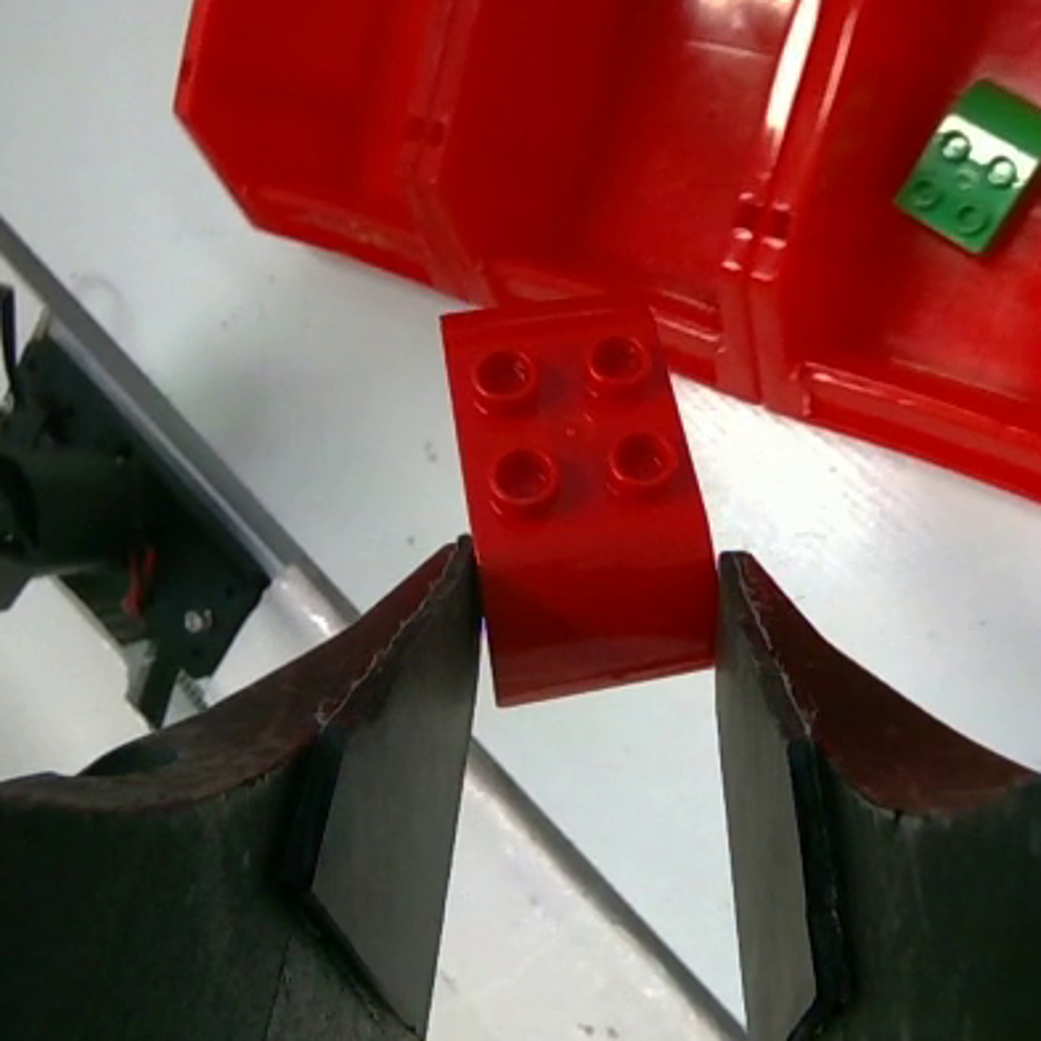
Between saying the green lego @ x=994, y=154 is on the photo's right and saying it is on the photo's left, which is accurate, the first or the second?
the first
Were the photo reflected across its vertical midline, where would the green lego @ x=994, y=154 end up, right or left?
left
